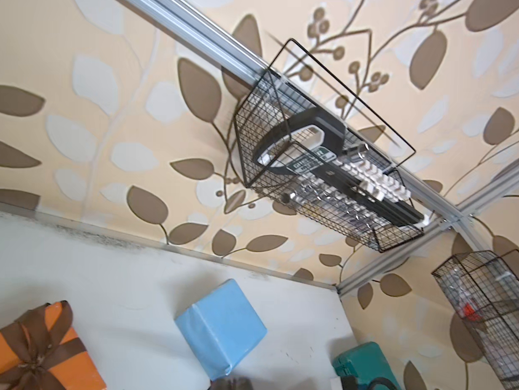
At what distance from the camera does the brown ribbon at pixel <41, 352> appear? Measure in centimetres. A rough figure will do. Tell me briefly. I'd say 35 cm.
width of the blue box at pixel <221, 325>? Measure in centimetres. A rough figure will do. Tell me briefly. The blue box at pixel <221, 325>: about 15 cm.
